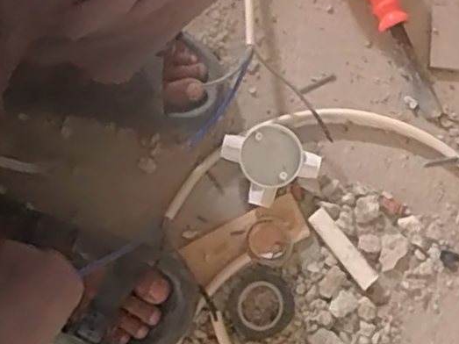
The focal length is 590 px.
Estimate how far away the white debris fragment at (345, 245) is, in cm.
59.5
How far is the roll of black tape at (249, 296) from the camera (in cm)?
57.8
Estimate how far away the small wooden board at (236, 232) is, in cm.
60.2
